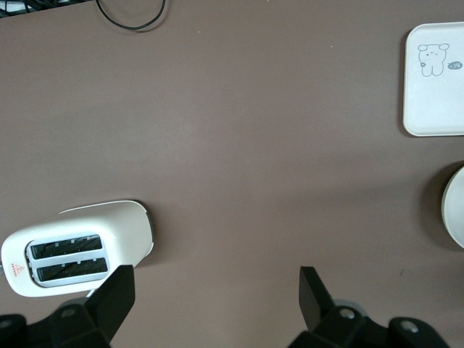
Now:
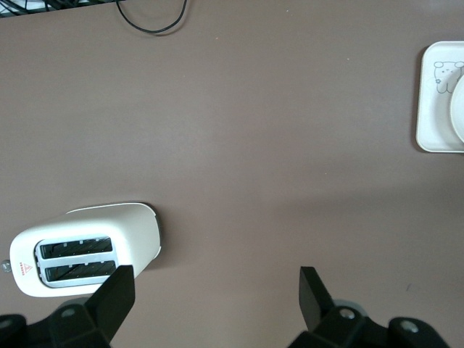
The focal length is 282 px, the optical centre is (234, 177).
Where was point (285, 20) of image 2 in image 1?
[266, 10]
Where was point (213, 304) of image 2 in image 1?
[208, 298]
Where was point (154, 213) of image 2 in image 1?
[145, 210]
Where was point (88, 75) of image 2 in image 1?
[72, 75]
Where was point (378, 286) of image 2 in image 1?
[371, 273]
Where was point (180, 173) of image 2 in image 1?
[169, 169]
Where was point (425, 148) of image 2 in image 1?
[412, 132]
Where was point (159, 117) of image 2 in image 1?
[145, 114]
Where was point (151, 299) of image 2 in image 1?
[147, 295]
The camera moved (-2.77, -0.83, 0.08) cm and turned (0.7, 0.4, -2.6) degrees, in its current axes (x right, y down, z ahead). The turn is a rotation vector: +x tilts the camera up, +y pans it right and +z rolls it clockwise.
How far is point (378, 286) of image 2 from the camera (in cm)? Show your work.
In image 1: (371, 273)
Lens distortion: small
Corrected for the turn = (371, 273) rotated by (-0.7, -0.4, 2.6) degrees = (365, 283)
Shift in x = 365 − 378 = -13 px
Pixels from centre = 365 − 234 = 131 px
Depth = (focal length × move right − pixels from centre × move ahead) ÷ shift = (282 × (-2.77) − 131 × 0.08) ÷ (-13) = (-781.14 − 10.48) ÷ (-13) = -791.62 ÷ (-13) = 60.9 cm
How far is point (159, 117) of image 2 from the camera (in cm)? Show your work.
In image 1: (145, 114)
Lens distortion: small
Corrected for the turn = (145, 114) rotated by (-0.7, -0.4, 2.6) degrees = (146, 113)
Shift in x = 146 − 159 = -13 px
Pixels from centre = 146 − 234 = -88 px
Depth = (focal length × move right − pixels from centre × move ahead) ÷ shift = (282 × (-2.77) − (-88) × 0.08) ÷ (-13) = (-781.14 − (-7.04)) ÷ (-13) = -774.1 ÷ (-13) = 59.5 cm
